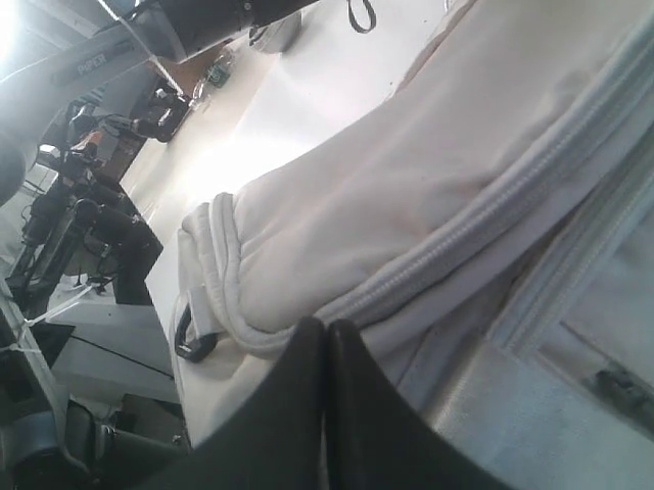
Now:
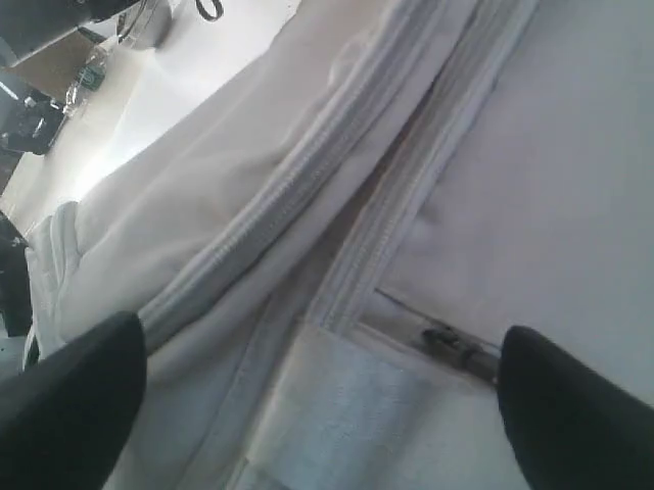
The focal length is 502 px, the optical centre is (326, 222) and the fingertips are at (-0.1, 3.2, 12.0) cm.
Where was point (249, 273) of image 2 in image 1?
[438, 285]
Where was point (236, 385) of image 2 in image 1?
[401, 392]
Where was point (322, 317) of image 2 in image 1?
[504, 340]
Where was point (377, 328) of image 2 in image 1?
[552, 360]
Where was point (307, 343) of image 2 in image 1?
[484, 363]
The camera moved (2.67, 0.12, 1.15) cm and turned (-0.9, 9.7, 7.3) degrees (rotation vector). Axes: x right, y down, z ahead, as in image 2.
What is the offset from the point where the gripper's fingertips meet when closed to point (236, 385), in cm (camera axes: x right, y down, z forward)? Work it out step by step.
Match in image 1: (401, 392)
Lens distortion: small
Without the rotation = (401, 392) rotated by (0.9, -9.7, -7.3) degrees = (336, 376)
Disparity in x = 336 − 236 = 100 px
Pixels from centre = 336 − 326 = 10 px
Depth = (focal length × move right − pixels from centre × move ahead) / disparity = (502 × 2.67 − 10 × 1.15) / 100 = (1340.34 − 11.5) / 100 = 1328.84 / 100 = 13.3 cm
Right of the camera = (x − centre x) × depth / focal length = (236 − 326) × 13.3 / 502 = -2.4 cm
Down from the camera = (y − centre y) × depth / focal length = (385 − 222) × 13.3 / 502 = 4.3 cm
From the fingertips = (right, down, depth) − fingertips = (-2.4, 4.3, 13.3) − (-0.1, 3.2, 12.0) = (-2.3, 1.1, 1.3) cm
Between the fingers? maybe
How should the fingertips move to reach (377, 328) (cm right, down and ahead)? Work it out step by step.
Match in image 1: (552, 360)
Lens distortion: small
Without the rotation = (552, 360) rotated by (0.9, -9.7, -7.3) degrees = (470, 321)
Disparity in x = 470 − 377 = 93 px
Pixels from centre = 470 − 326 = 144 px
Depth = (focal length × move right − pixels from centre × move ahead) / disparity = (502 × 2.67 − 144 × 1.15) / 93 = (1340.34 − 165.6) / 93 = 1174.74 / 93 = 12.6 cm
Right of the camera = (x − centre x) × depth / focal length = (377 − 326) × 12.6 / 502 = 1.3 cm
Down from the camera = (y − centre y) × depth / focal length = (328 − 222) × 12.6 / 502 = 2.7 cm
From the fingertips = (right, down, depth) − fingertips = (1.3, 2.7, 12.6) − (-0.1, 3.2, 12.0) = (1.4, -0.5, 0.6) cm
Between the fingers? maybe
